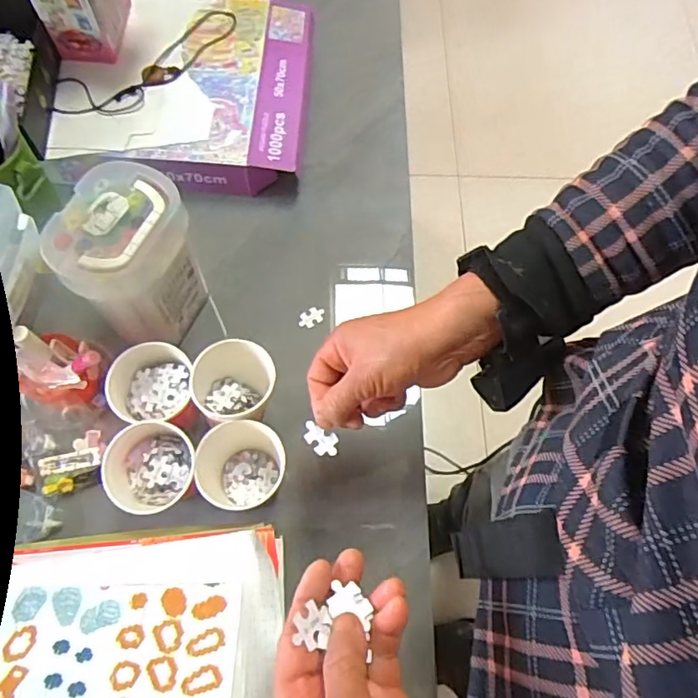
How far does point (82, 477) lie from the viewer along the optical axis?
1.659 feet

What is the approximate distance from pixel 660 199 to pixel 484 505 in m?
0.465

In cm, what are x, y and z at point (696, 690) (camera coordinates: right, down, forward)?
(12.1, 11.8, 19.5)

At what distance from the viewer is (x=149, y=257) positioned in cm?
44.0

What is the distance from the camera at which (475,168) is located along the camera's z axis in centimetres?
149.3

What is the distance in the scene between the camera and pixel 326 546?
519 millimetres

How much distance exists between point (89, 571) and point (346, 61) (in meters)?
0.667

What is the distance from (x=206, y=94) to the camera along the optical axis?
634 mm

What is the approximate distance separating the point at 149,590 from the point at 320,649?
0.156 metres

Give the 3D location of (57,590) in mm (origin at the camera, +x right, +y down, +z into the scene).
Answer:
(-204, 168, 391)

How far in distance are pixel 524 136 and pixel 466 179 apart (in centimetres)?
25.6

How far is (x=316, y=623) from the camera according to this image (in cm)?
30.1

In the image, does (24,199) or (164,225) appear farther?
(24,199)

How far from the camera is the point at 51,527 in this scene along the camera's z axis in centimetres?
49.2

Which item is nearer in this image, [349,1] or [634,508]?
[634,508]

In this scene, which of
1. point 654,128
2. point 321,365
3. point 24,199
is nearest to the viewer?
point 654,128

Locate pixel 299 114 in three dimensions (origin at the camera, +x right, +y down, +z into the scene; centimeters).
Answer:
(-5.6, -26.6, 63.6)

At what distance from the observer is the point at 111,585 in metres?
0.395

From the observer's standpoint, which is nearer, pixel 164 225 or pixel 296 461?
pixel 164 225

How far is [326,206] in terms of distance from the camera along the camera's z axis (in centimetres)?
64.4

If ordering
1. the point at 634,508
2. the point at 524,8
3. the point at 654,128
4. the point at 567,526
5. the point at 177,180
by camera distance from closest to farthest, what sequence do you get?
the point at 634,508
the point at 567,526
the point at 654,128
the point at 177,180
the point at 524,8

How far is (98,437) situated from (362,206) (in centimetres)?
37.2

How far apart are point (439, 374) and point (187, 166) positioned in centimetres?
38.6
